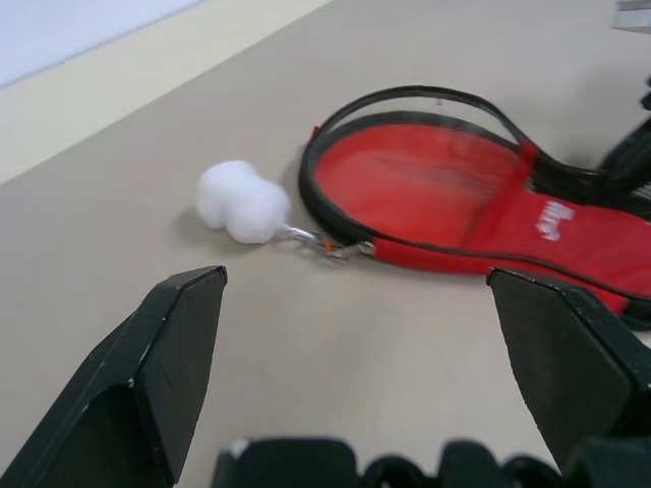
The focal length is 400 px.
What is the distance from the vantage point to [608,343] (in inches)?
2.50

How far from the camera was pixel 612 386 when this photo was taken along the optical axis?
0.061 metres

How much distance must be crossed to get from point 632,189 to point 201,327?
0.860 ft

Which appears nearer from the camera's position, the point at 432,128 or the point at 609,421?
the point at 609,421

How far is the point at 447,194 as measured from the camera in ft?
0.850

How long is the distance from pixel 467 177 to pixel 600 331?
220mm

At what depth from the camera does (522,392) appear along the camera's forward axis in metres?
0.086

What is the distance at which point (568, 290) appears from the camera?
0.076 metres

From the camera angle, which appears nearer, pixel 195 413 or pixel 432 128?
pixel 195 413

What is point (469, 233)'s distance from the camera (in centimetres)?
23.5

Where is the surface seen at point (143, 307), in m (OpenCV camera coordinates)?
(-0.033, 0.011, 0.071)

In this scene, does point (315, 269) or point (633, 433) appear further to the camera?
point (315, 269)

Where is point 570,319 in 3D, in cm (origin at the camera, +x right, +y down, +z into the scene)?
(4.4, 1.3, 7.1)

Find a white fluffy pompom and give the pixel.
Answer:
(242, 200)

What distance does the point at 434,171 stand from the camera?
277 mm

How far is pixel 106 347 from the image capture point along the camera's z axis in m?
0.063
